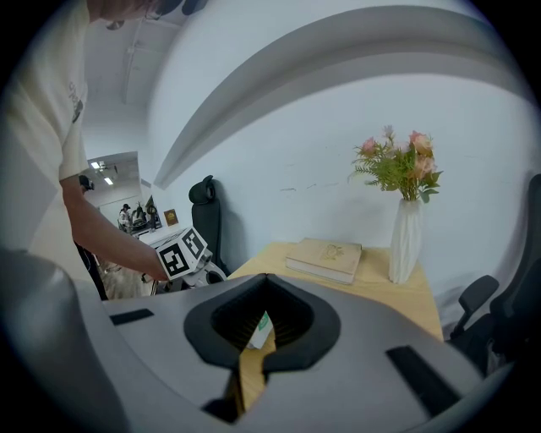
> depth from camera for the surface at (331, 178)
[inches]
Roughly 16.5 inches from the viewpoint.
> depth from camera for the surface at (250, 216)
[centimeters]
Estimated at 71.6 centimeters.
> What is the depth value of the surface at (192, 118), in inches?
About 22.4 inches from the camera.
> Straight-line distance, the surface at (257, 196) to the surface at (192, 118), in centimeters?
The distance is about 59.3 centimeters.
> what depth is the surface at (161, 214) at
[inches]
It's about 72.4 inches away.
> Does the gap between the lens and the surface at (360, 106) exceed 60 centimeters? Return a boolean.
false
